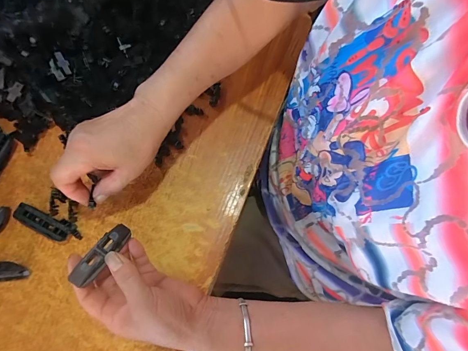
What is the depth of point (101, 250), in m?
0.292
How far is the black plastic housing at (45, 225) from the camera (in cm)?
36.8
